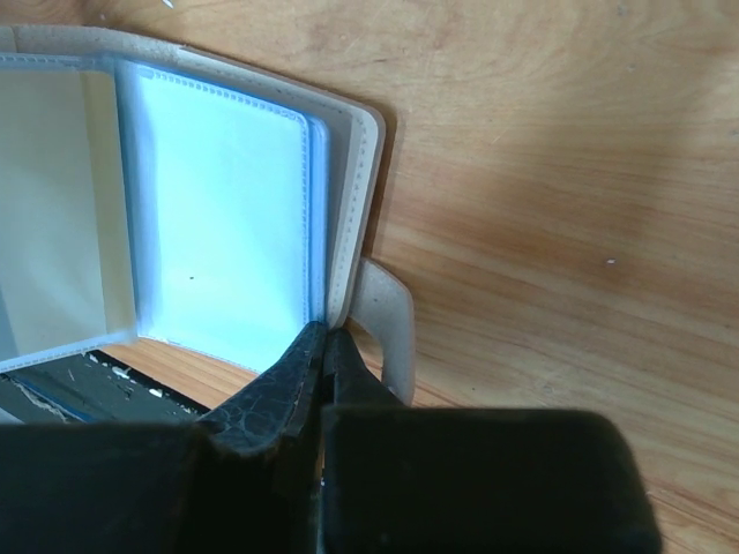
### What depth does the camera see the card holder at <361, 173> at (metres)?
0.117

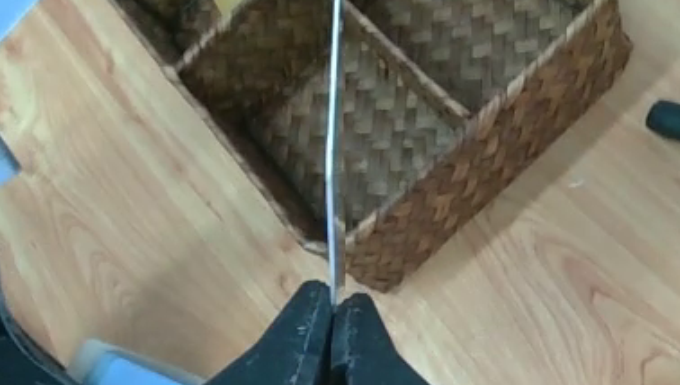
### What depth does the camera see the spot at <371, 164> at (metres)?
0.449

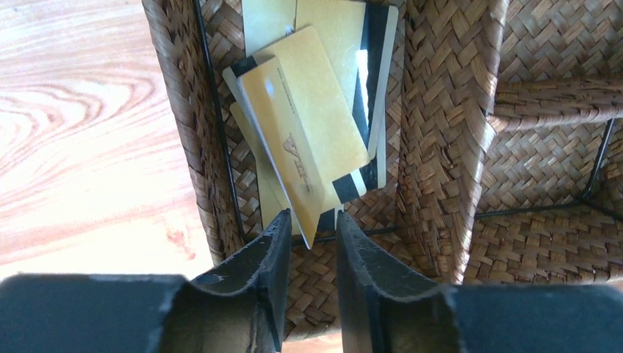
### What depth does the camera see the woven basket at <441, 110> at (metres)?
0.144

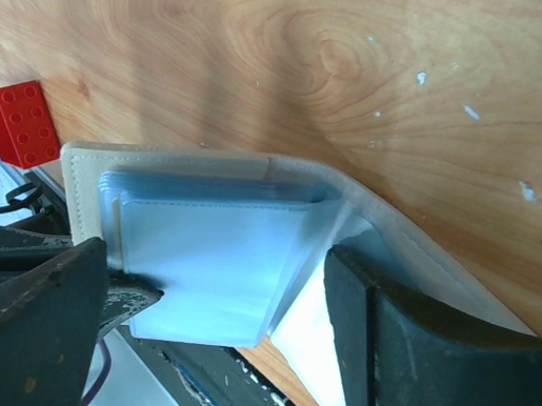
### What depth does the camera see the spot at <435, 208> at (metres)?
0.122

